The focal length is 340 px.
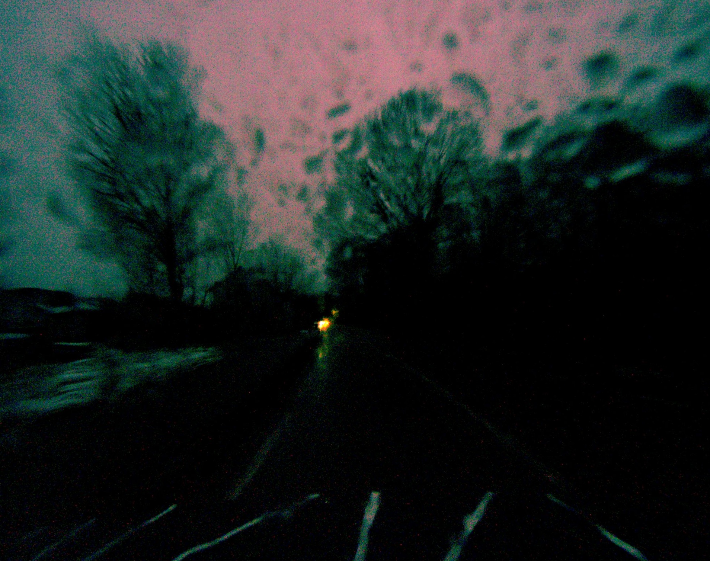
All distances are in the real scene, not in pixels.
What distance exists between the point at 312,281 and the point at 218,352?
2995 centimetres

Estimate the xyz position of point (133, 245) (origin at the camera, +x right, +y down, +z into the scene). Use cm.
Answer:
(-1300, -187, 2002)

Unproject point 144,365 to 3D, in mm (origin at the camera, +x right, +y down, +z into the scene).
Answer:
(-7508, 2930, 11616)

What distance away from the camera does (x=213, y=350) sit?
671 inches

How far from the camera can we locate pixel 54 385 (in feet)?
26.0

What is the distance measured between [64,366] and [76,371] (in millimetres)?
965

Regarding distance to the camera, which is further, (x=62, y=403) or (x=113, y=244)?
(x=113, y=244)

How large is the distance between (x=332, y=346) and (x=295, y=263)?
1076 inches

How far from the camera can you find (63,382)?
823 cm

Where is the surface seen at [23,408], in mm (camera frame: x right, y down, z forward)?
(-6282, 2390, 6249)

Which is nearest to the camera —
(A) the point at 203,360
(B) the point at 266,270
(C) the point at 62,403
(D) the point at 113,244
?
(C) the point at 62,403

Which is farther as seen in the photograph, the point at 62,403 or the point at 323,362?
the point at 323,362

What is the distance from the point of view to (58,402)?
6.71m

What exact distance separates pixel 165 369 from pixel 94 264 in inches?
345

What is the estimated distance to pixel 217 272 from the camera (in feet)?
148

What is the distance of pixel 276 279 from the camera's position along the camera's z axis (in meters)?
47.2

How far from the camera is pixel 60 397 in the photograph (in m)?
7.04

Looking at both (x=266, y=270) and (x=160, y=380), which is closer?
(x=160, y=380)

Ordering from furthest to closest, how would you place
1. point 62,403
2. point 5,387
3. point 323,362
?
point 323,362 > point 5,387 > point 62,403

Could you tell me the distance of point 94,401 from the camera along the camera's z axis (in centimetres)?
680

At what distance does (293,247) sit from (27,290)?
43284 millimetres

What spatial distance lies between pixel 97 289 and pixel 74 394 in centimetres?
1331

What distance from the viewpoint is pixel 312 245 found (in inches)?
1133
